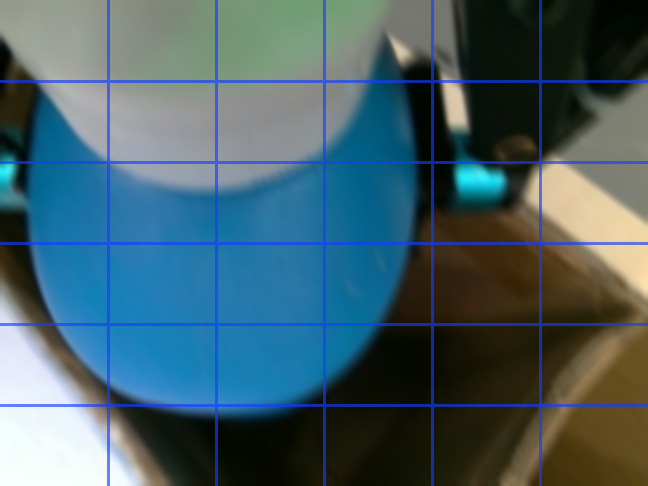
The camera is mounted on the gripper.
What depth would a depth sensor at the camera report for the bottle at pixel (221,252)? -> 75 millimeters
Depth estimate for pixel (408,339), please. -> 227 millimeters
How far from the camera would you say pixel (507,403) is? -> 121 millimeters
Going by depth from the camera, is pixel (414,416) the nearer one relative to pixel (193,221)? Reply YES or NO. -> NO
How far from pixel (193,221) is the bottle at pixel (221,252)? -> 7 millimeters
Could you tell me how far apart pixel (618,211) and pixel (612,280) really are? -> 284 millimeters
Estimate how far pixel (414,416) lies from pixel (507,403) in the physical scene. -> 106 millimeters
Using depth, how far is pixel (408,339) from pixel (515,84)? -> 175 millimeters
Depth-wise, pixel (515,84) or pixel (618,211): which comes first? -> pixel (515,84)
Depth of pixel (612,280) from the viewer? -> 103 millimeters
